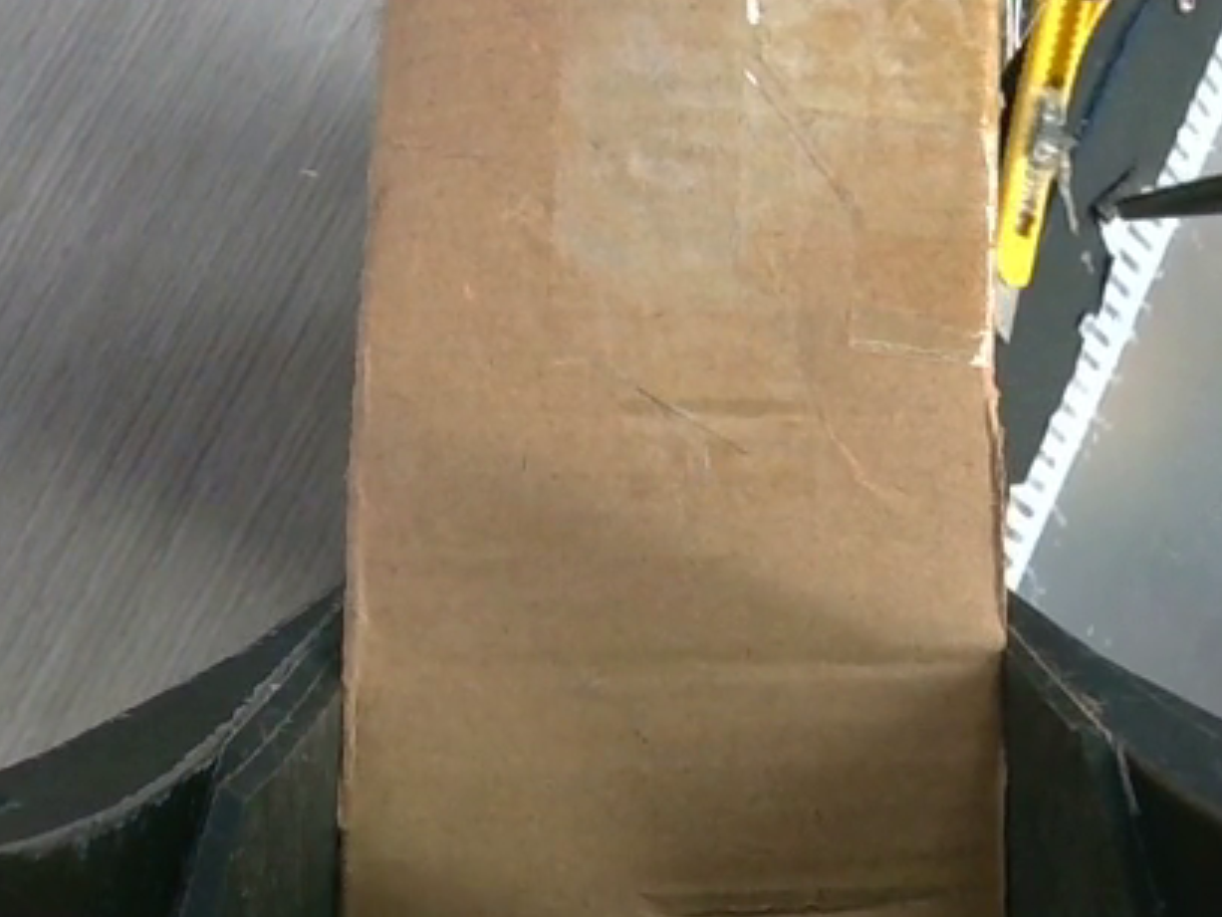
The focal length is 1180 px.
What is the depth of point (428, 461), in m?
0.104
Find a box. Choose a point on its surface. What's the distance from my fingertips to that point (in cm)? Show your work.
Where the fingertips would meet: pixel (675, 583), depth ≈ 14.9 cm
Box: pixel (676, 598), depth ≈ 10.4 cm
Forward = object depth - fingertip depth = 10.4 - 14.9 = -4.5 cm
Right of the fingertips ≈ 0.1 cm
Down from the fingertips ≈ -0.4 cm
Distance = √(forward² + right² + down²) = √((-4.5)² + 0.1² + (-0.4)²) = 4.5 cm
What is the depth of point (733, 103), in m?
0.111
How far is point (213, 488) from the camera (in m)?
0.296
